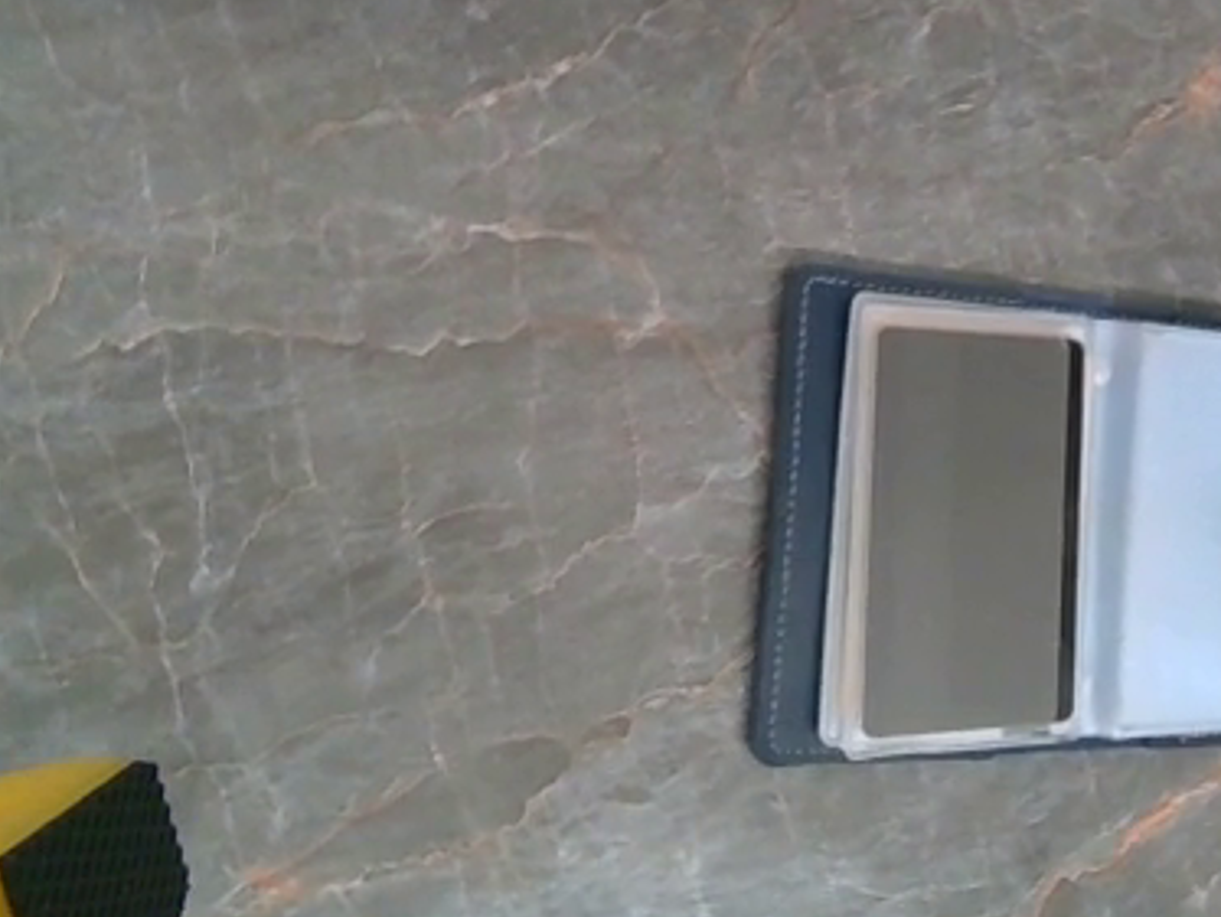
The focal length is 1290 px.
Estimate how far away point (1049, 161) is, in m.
0.300
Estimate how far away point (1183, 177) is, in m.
0.316
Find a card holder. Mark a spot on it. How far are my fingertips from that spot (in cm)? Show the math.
Where the fingertips would meet: pixel (800, 824), depth ≈ 9.4 cm
Card holder: pixel (1065, 527), depth ≈ 28.6 cm
Forward = object depth - fingertip depth = 28.6 - 9.4 = 19.2 cm
Right of the fingertips ≈ 6.2 cm
Down from the fingertips ≈ 0.5 cm
Straight-line distance = √(forward² + right² + down²) = √(19.2² + 6.2² + 0.5²) = 20.2 cm
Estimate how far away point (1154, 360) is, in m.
0.298
